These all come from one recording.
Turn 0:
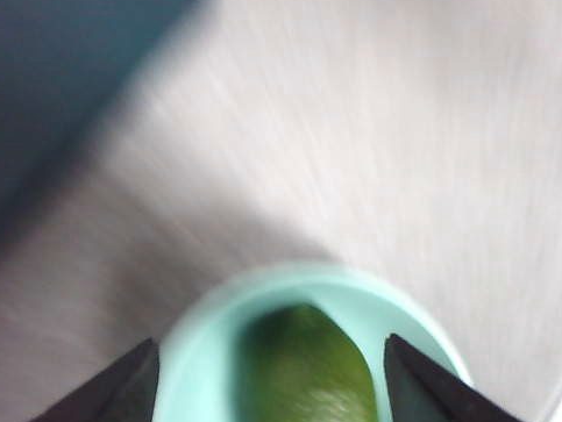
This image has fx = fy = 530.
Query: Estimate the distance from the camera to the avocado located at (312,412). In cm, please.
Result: It's 18.4 centimetres away.
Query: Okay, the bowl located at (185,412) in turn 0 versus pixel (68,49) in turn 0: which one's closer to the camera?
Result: The bowl located at (185,412) in turn 0 is nearer.
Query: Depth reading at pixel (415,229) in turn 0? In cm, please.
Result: That's 26.3 centimetres.
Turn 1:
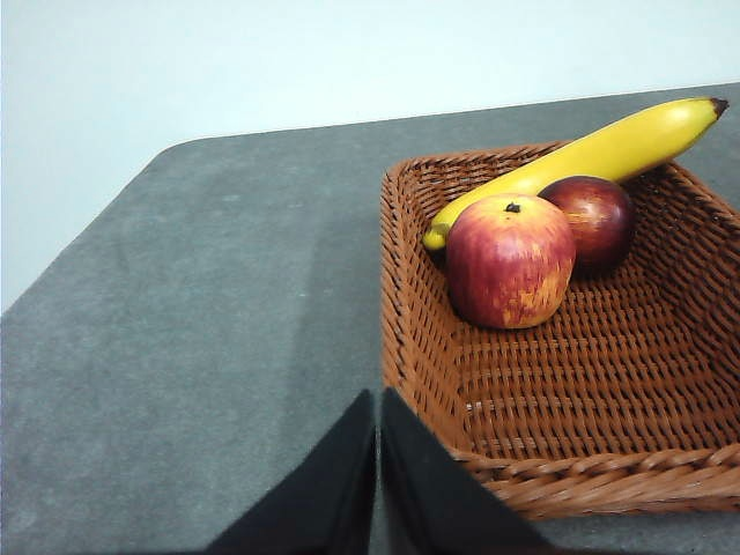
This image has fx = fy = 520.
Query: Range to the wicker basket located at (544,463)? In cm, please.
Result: About 17.1 centimetres.
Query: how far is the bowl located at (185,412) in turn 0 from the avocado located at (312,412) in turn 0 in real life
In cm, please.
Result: Looks like 5.3 centimetres.
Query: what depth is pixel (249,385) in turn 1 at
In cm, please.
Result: Looks like 29.7 centimetres.
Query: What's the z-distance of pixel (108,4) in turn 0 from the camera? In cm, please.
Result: The depth is 25.3 centimetres.
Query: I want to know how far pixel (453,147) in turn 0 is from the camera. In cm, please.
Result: 27.7 centimetres from the camera.
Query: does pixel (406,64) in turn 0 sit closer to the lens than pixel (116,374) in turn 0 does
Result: No.
